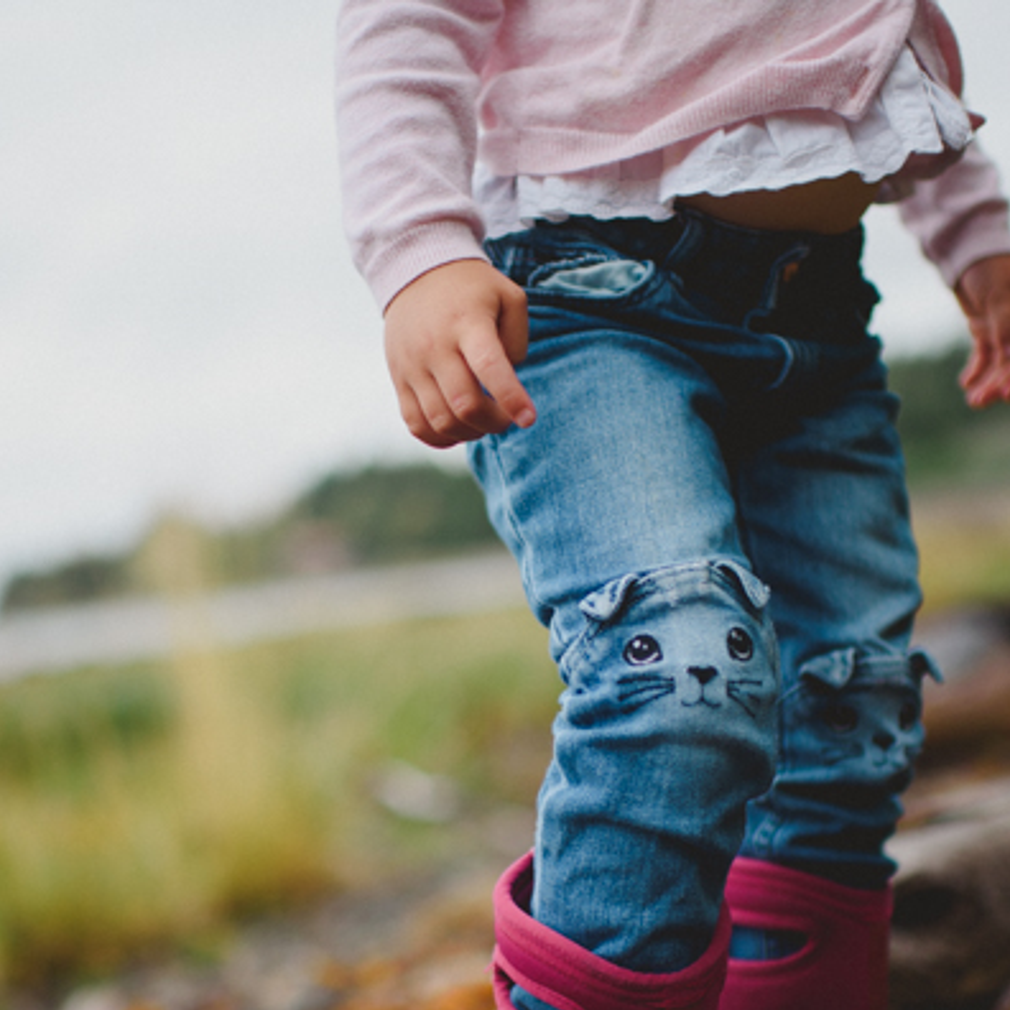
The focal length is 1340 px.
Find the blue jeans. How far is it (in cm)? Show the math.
Location: (705, 570)
Edge pixels: (689, 212), (705, 947)
Size in pixels = √((705 - 689)² + (947 - 212)²) = 735 px
True size ≈ 32.2 cm
Depth = focal length × true size / size in pixels = 1340 × 32.2 / 735 = 58.7 cm
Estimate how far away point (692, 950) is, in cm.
56.5
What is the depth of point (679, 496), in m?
0.558
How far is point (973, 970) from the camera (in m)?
0.842
